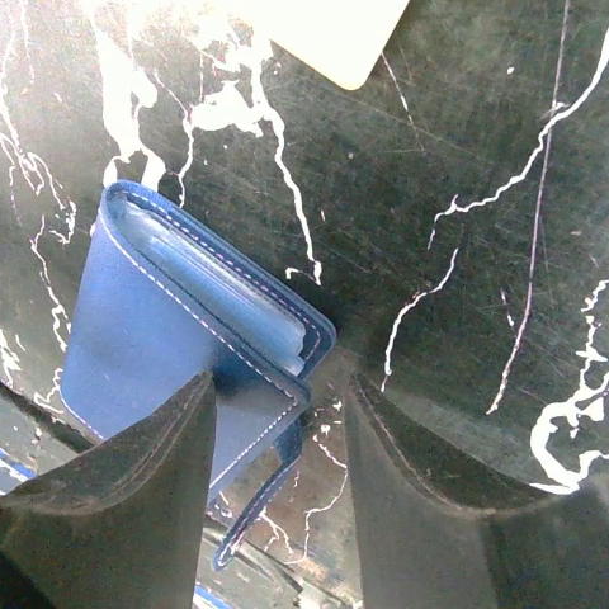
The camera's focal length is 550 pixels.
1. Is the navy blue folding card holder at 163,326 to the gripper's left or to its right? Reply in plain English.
Relative to my fingers, the navy blue folding card holder at 163,326 is on my left.
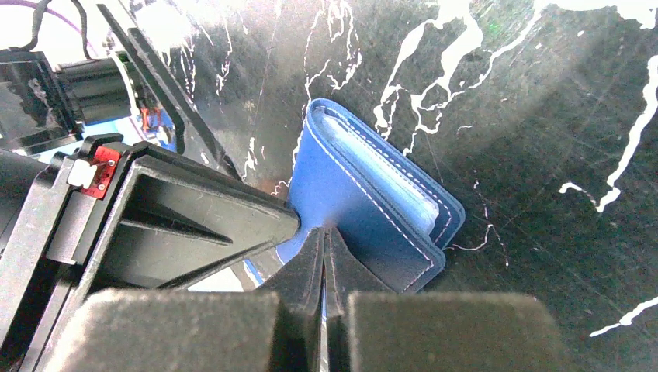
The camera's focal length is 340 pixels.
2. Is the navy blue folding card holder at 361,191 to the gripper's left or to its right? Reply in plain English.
Relative to my fingers, the navy blue folding card holder at 361,191 is on my right.
